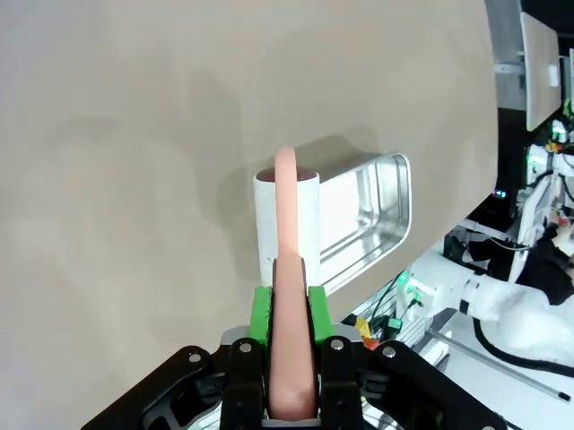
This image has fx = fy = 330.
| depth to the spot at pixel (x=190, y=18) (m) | 0.247 |
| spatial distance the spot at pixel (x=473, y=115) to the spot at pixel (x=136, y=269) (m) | 0.671 |
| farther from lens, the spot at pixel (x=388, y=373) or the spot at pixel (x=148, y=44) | spot at pixel (x=148, y=44) |
